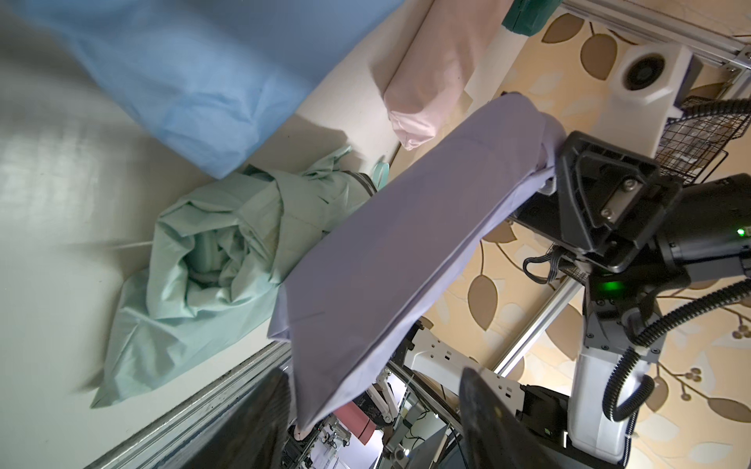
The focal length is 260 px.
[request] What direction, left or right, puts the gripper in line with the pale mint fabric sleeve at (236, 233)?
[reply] left
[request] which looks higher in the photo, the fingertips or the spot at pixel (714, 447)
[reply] the fingertips
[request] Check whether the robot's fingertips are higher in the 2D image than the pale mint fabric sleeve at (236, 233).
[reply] no
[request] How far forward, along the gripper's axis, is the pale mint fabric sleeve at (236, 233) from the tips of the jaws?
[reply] about 0.033m
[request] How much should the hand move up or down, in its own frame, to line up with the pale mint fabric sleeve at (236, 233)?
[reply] up 0.040m
